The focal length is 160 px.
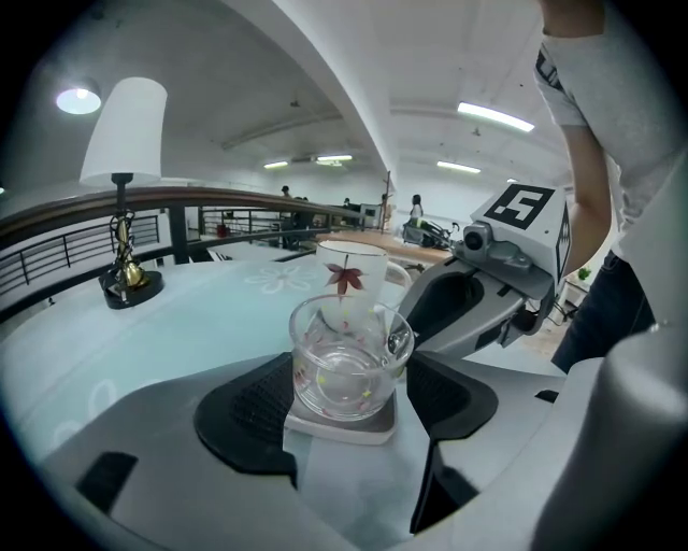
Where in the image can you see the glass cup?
(347,362)

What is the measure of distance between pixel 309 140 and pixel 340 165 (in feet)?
4.637

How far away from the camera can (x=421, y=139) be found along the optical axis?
3.404 meters

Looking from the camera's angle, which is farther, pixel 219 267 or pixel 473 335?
pixel 219 267

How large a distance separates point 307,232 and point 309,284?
1.167 metres

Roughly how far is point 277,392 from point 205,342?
14.8cm

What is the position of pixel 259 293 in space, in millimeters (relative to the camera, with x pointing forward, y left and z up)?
(266, 157, -33)

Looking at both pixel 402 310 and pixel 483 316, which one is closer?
pixel 483 316

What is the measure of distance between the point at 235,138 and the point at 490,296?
6.020 m

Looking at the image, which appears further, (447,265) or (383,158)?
(383,158)

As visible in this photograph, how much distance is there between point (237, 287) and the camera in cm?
27.1

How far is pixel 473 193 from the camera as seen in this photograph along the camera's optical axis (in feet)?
14.325

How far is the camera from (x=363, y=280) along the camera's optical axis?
143mm

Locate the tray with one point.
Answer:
(321,427)

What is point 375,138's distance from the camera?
6.831 feet

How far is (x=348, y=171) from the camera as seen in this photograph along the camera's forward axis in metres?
5.172

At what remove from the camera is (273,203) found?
0.857 metres

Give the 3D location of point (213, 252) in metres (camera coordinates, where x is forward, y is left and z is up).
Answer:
(4.146, 4.151, 0.679)

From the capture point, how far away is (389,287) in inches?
14.74
